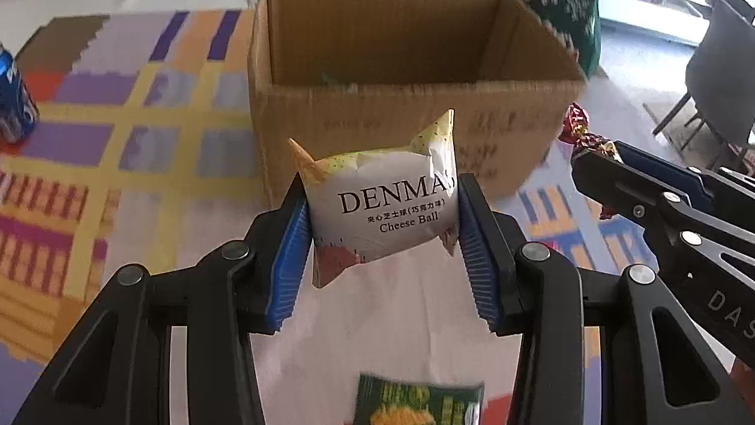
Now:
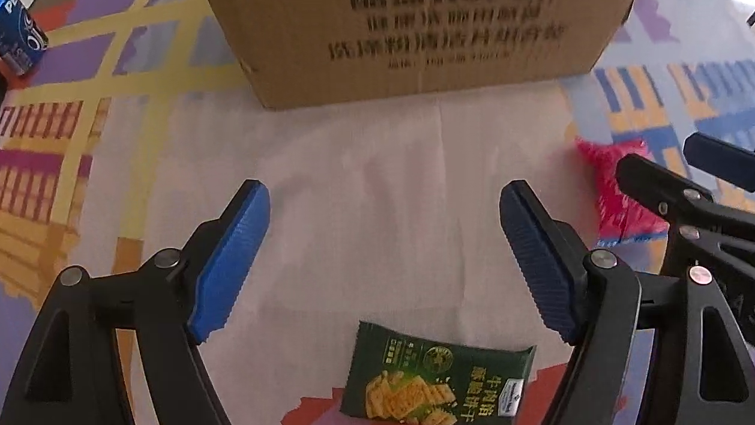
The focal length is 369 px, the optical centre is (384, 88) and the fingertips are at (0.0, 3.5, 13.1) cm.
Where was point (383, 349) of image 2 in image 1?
[379, 392]
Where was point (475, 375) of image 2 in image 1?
[446, 402]
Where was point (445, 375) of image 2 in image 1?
[425, 404]
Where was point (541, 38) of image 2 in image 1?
[481, 178]
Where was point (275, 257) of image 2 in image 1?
[291, 332]
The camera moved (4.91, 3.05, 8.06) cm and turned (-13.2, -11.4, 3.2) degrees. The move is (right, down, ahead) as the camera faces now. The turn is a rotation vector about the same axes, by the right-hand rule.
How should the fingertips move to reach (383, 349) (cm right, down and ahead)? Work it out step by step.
Same point in image 1: (379, 392)
Lens distortion: large, but it has little effect on this depth
Corrected for the turn = (379, 392) rotated by (13.2, 11.4, -3.2) degrees = (462, 272)
Parallax in x = 462 - 383 = 79 px
Pixels from centre = 462 - 384 = 78 px
Depth = (focal length * move right - pixels from centre * move ahead) / parallax = (369 * 4.91 - 78 * 8.06) / 79 = (1811.79 - 628.68) / 79 = 1183.11 / 79 = 15.0 cm
Right of the camera ~ 0.0 cm
Down from the camera ~ 13.0 cm
Offset = (right, down, depth) - fingertips = (0.0, 13.0, 15.0) - (0.0, 3.5, 13.1) = (0.0, 9.5, 1.9) cm
Between the fingers? no
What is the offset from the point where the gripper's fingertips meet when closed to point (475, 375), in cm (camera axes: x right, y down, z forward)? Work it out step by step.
Same point in image 1: (446, 402)
Lens distortion: too large to triangulate
Estimated depth ~ 12.9 cm
Right of the camera ~ 4.2 cm
Down from the camera ~ 13.3 cm
Offset = (right, down, depth) - fingertips = (4.2, 13.3, 12.9) - (0.0, 3.5, 13.1) = (4.2, 9.8, -0.2) cm
Between the fingers? no
